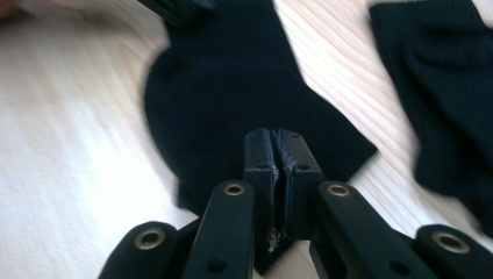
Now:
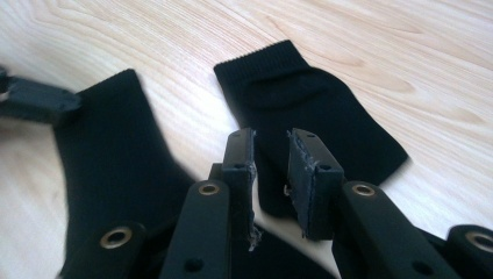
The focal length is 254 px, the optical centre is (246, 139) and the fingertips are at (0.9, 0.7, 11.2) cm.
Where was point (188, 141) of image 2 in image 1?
[326, 79]
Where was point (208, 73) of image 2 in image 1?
[353, 13]
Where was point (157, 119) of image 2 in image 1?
[291, 46]
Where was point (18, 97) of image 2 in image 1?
out of view
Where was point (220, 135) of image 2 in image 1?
[365, 82]
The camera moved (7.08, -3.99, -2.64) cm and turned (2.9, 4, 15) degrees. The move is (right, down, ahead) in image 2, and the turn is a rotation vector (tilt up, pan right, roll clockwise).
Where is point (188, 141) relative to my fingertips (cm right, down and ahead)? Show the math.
Same point in image 1: (326, 79)
Lens distortion: small
With the camera's turn undone = (326, 79) rotated by (-2.9, -4, -15) degrees = (290, 77)
Shift in x = 290 - 188 = 102 px
Pixels from centre = 290 - 246 = 44 px
Depth = (focal length × move right - pixels from centre × move ahead) / shift = (254 × 7.08 - 44 × (-2.64)) / 102 = (1798.32 - (-116.16)) / 102 = 1914.48 / 102 = 18.8 cm
Right of the camera = (x - centre x) × depth / focal length = (188 - 246) × 18.8 / 254 = -4.3 cm
Down from the camera = (y - centre y) × depth / focal length = (141 - 139) × 18.8 / 254 = 0.1 cm
Offset = (right, down, depth) - fingertips = (-4.3, 0.1, 18.8) - (0.9, 0.7, 11.2) = (-5.2, -0.6, 7.6) cm
Would closing now pinch that exact spot? no
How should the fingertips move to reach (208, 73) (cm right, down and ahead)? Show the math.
Same point in image 1: (353, 13)
Lens distortion: small
With the camera's turn undone = (353, 13) rotated by (-2.9, -4, -15) degrees = (298, 11)
Shift in x = 298 - 208 = 90 px
Pixels from centre = 298 - 246 = 52 px
Depth = (focal length × move right - pixels from centre × move ahead) / shift = (254 × 7.08 - 52 × (-2.64)) / 90 = (1798.32 - (-137.28)) / 90 = 1935.6 / 90 = 21.5 cm
Right of the camera = (x - centre x) × depth / focal length = (208 - 246) × 21.5 / 254 = -3.2 cm
Down from the camera = (y - centre y) × depth / focal length = (73 - 139) × 21.5 / 254 = -5.6 cm
Offset = (right, down, depth) - fingertips = (-3.2, -5.6, 21.5) - (0.9, 0.7, 11.2) = (-4.1, -6.3, 10.3) cm
Would closing now pinch that exact spot? no
